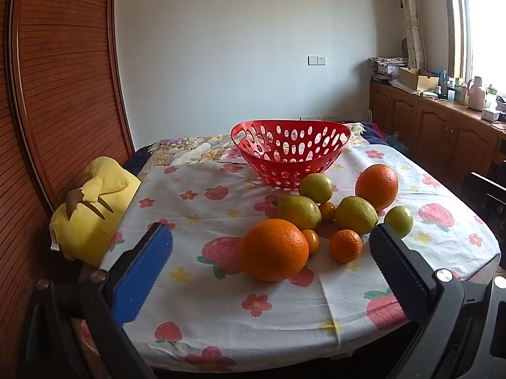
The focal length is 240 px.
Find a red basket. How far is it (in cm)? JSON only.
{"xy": [283, 151], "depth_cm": 58.5}
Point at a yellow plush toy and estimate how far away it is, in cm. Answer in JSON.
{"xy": [85, 224], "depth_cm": 43.7}
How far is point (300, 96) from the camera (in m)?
2.23
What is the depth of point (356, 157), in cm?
57.8
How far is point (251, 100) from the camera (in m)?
2.19
